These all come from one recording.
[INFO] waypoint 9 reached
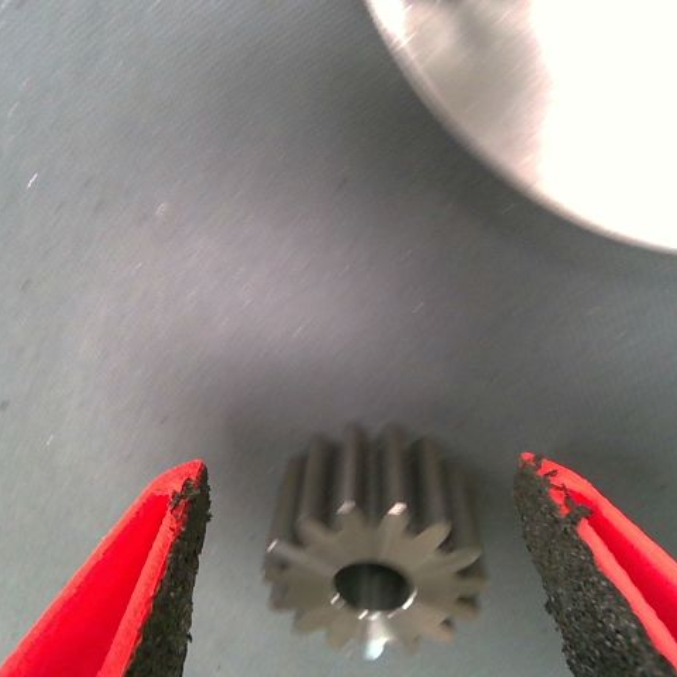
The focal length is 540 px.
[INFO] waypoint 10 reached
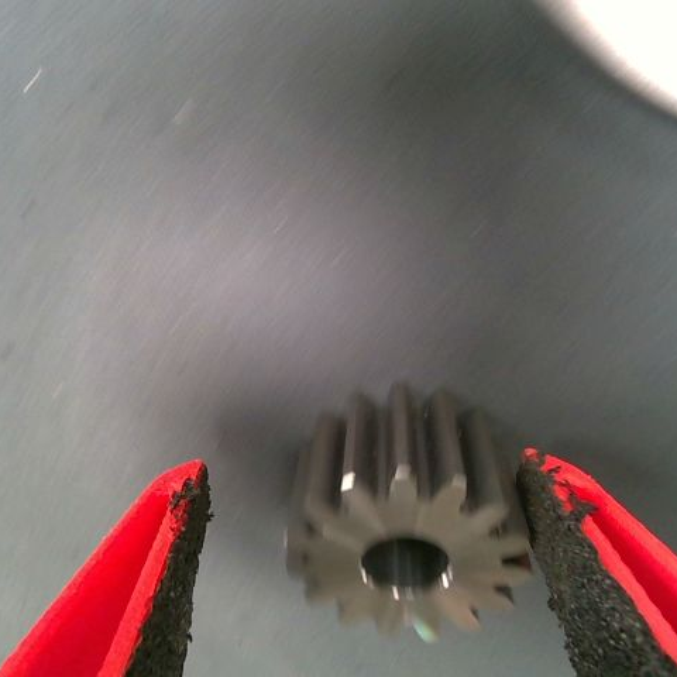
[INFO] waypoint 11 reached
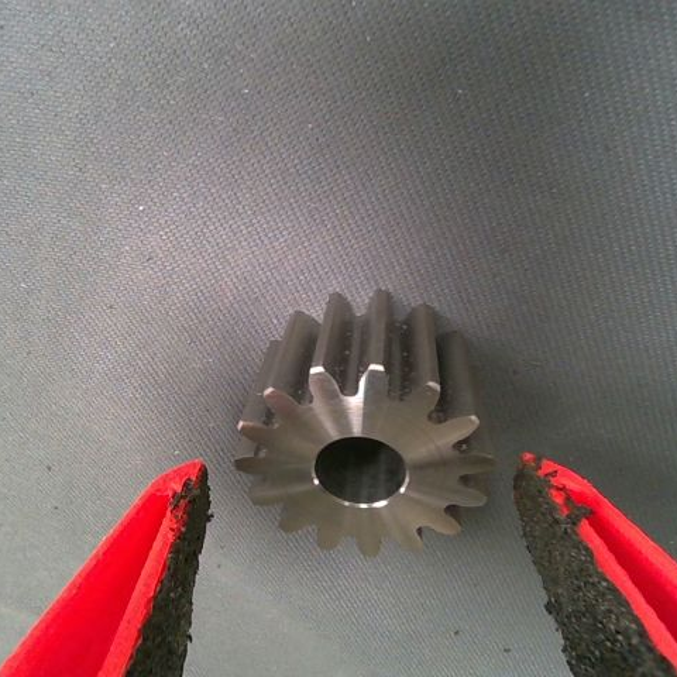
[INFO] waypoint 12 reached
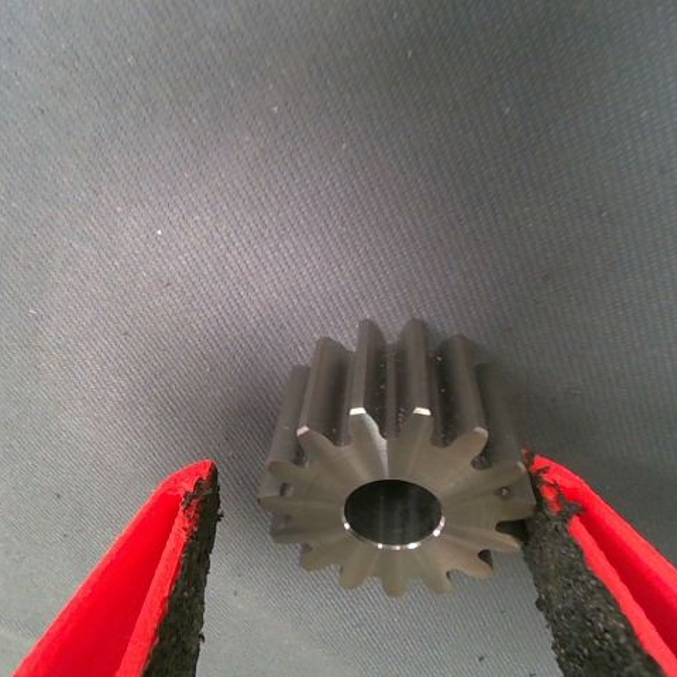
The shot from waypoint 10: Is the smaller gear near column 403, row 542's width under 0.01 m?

no

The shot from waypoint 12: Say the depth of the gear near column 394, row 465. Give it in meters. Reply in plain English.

Measured from the camera, the gear near column 394, row 465 is 0.075 m away.

